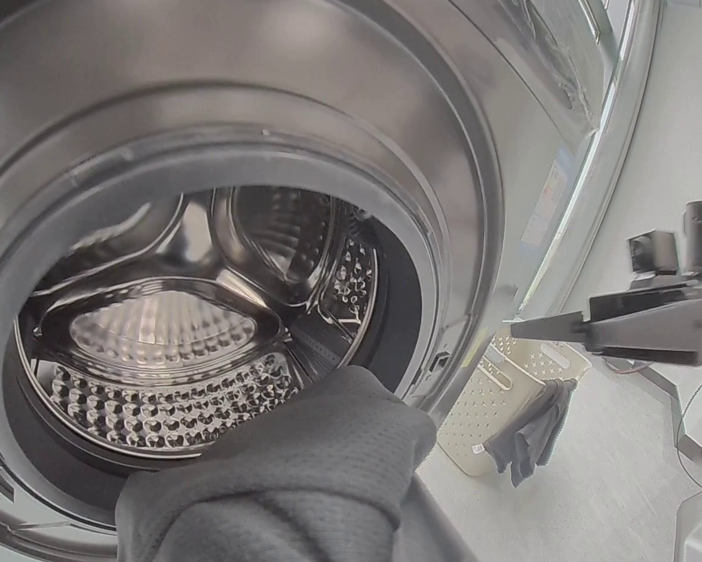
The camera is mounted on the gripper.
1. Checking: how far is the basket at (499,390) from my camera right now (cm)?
Maybe 63.2 centimetres.
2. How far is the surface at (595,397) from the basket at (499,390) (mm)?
I get 1193 millimetres.
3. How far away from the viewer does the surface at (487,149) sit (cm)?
I'd estimate 18.6 centimetres.
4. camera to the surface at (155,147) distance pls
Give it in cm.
Roughly 9.5 centimetres.
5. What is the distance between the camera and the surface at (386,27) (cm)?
Approximately 11.4 centimetres.
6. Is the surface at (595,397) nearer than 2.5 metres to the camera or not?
yes
